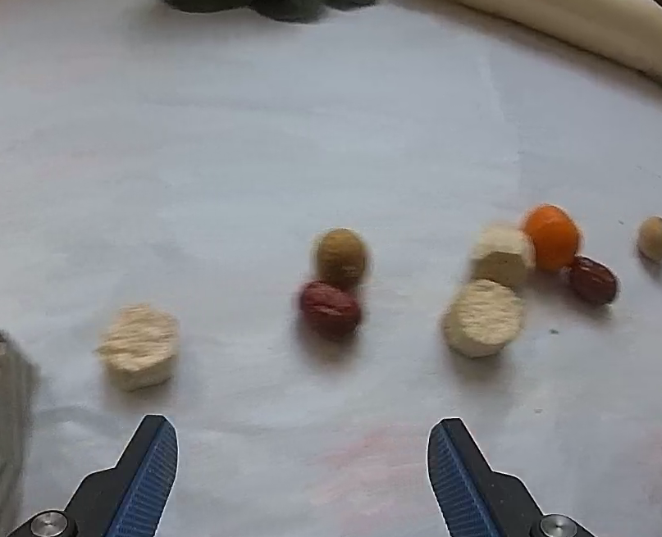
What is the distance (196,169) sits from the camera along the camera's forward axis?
0.239 meters

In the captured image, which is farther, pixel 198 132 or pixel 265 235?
pixel 198 132

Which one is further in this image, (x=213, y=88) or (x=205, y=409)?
(x=213, y=88)

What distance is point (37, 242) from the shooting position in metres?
0.207

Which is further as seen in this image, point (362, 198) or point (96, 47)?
point (96, 47)

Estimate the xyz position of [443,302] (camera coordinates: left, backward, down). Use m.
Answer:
(-0.049, -0.217, 0.014)

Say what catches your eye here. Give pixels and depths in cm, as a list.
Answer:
- box (4, 420): 14.3 cm

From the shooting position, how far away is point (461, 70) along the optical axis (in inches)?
12.23

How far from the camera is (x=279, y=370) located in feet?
0.628

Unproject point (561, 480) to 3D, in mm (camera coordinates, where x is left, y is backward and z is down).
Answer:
(-97, -181, 85)

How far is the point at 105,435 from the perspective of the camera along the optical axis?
0.168 metres

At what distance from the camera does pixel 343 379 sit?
0.193 m

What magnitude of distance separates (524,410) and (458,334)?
0.045 meters

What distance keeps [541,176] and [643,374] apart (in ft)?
0.400

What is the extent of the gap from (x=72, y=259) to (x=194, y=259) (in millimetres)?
57

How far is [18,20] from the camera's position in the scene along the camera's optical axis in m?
0.307

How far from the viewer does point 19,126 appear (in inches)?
9.64

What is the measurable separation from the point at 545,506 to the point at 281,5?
33.6 centimetres
